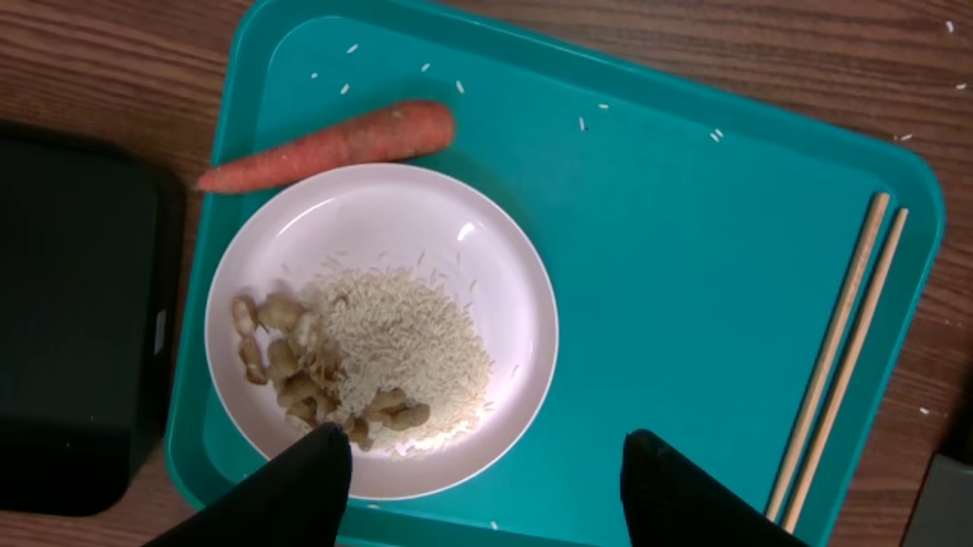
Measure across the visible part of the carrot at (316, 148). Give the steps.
Real size ≈ 12.3 cm
Edges: (203, 174), (452, 119)
Size in the image = √((452 - 203)² + (174 - 119)²) = 255 px
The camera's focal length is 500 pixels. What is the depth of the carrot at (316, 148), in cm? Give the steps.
Distance from the camera = focal length · real size / size in the image = 500 · 12.3 / 255 = 24.1 cm
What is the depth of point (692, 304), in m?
0.299
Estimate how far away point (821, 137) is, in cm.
28.0
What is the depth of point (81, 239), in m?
0.256
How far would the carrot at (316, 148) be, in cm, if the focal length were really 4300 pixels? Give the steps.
Distance from the camera = focal length · real size / size in the image = 4300 · 12.3 / 255 = 207.4 cm
